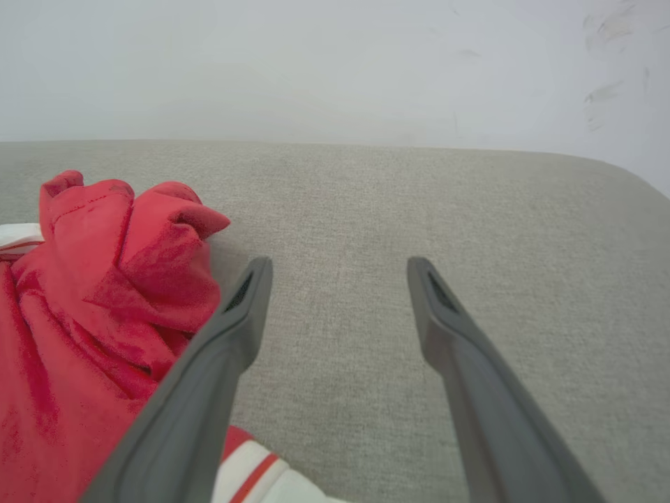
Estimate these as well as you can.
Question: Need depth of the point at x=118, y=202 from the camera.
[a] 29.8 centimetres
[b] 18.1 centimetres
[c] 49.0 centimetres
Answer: [b] 18.1 centimetres

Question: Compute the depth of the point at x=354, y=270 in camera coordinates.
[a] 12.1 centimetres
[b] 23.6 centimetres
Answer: [b] 23.6 centimetres

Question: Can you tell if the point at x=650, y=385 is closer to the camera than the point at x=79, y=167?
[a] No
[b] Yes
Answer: [b] Yes

